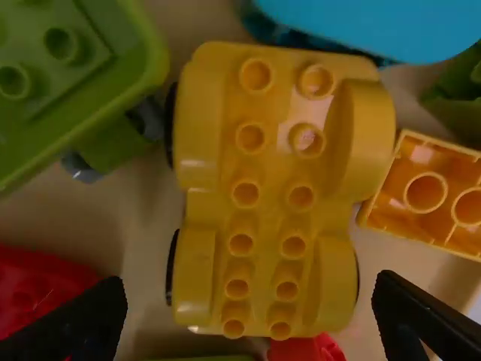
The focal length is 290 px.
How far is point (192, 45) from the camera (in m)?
0.096
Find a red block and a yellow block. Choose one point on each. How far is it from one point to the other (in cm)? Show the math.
Red block: at (321, 347), depth ≈ 11.9 cm
Yellow block: at (284, 131), depth ≈ 7.8 cm
Difference in the image plane ≈ 8.4 cm
Depth difference = 11.9 − 7.8 = 4.1 cm
Total distance = √(difference in the image plane² + depth difference²) = √(8.4² + 4.1²) = 9.3 cm
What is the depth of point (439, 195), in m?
0.088
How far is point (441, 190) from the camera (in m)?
0.088
